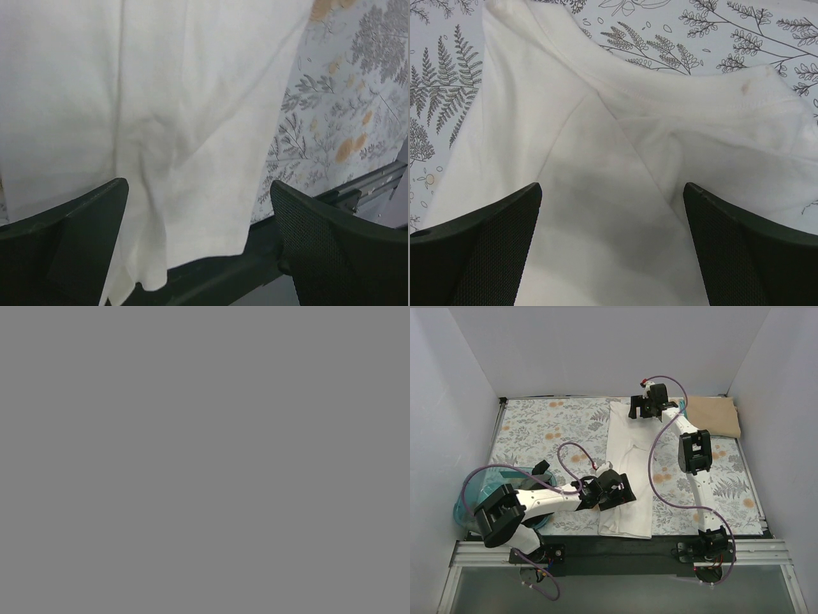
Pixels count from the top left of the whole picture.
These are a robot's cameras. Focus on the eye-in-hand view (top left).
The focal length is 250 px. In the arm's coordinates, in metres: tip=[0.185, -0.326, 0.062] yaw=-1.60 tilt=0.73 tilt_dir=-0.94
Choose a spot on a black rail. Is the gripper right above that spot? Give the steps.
Black rail: at (255, 261)
Going straight down, the gripper lands at: (160, 156)
Error right in the picture ≈ 0.128 m
Error up in the picture ≈ -0.192 m
Picture right, in the arm's axes = (cos(yaw), sin(yaw)) = (cos(-1.60), sin(-1.60)) = (-0.029, -1.000)
Picture up, in the arm's axes = (-sin(yaw), cos(yaw)) = (1.000, -0.029)
Move = error right × picture right + error up × picture up = 0.128 × (-0.029, -1.000) + (-0.192) × (1.000, -0.029) = (-0.196, -0.122) m
Target = tip + move = (0.185, -0.326) + (-0.196, -0.122) = (-0.011, -0.448) m
Length of the move = √((-0.196)² + (-0.122)²) = 0.231 m
Lined up (within 0.02 m)? 0.231 ≥ 0.02, so no
